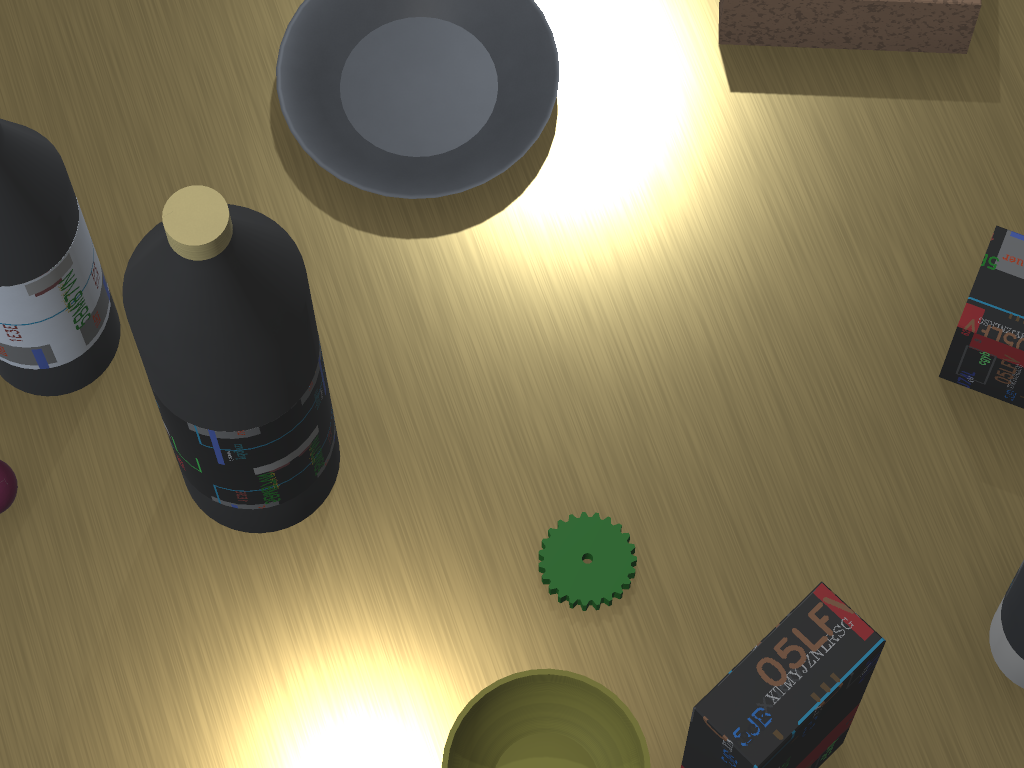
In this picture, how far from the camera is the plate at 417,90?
1.57m
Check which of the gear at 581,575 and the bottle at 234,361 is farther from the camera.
the gear
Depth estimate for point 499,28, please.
1.58m
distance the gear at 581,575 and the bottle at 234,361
0.28m
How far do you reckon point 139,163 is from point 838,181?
0.41m
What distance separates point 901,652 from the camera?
1.45m
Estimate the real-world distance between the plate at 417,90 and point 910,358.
0.33m
